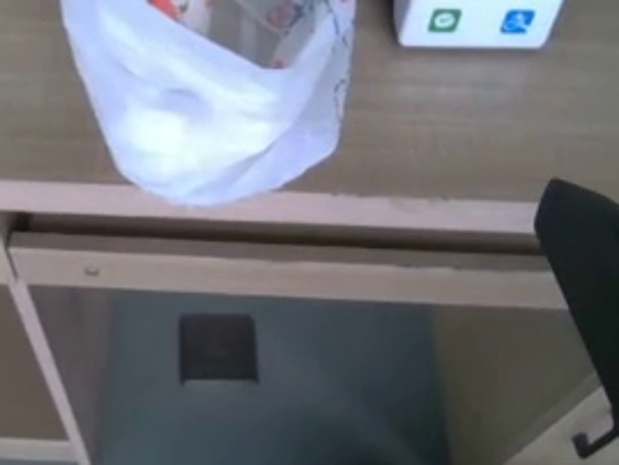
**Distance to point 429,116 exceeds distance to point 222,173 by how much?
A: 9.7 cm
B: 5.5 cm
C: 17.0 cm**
A

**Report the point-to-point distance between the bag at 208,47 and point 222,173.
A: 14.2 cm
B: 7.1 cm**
B

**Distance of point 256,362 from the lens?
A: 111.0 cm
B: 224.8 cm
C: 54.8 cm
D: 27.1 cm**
A

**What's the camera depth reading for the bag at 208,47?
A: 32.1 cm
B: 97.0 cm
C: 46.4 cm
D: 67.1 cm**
A

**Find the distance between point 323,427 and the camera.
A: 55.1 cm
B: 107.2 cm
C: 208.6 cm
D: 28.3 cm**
B

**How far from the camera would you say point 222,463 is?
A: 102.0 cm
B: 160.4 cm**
A

